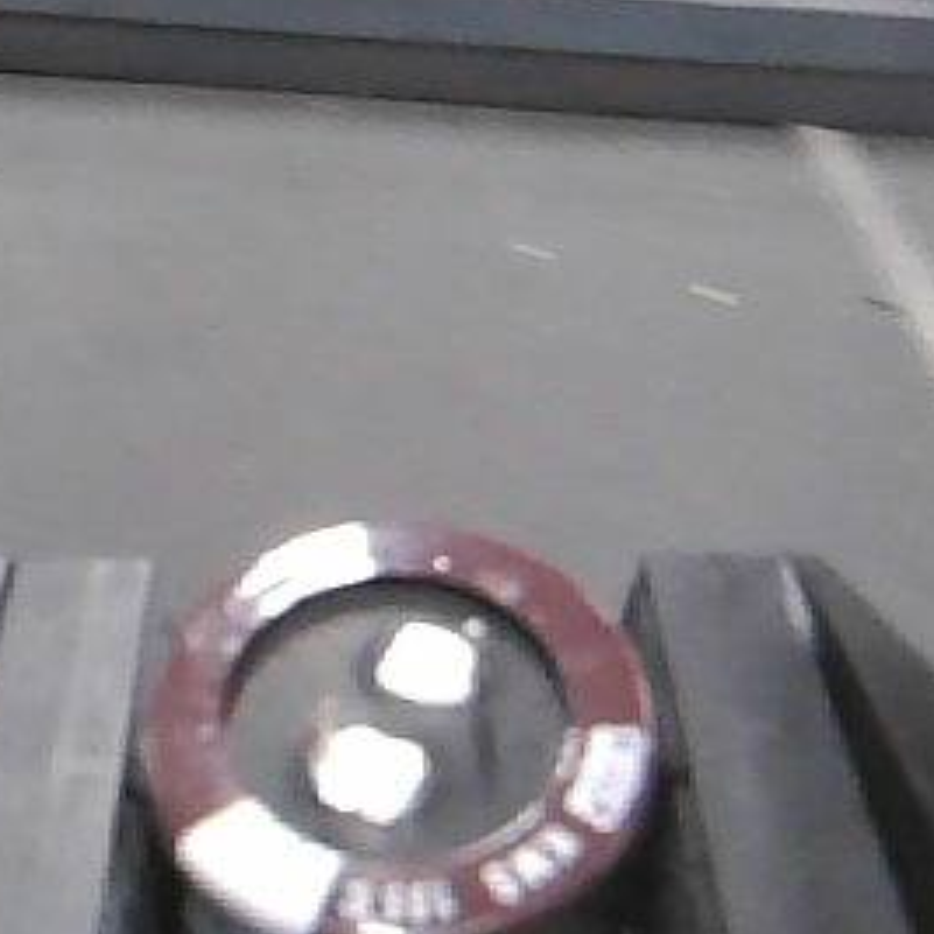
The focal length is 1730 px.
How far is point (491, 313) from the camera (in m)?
0.815
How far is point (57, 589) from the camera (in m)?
0.108
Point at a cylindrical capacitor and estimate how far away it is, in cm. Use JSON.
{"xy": [400, 725], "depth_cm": 9.9}
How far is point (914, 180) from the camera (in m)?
0.974
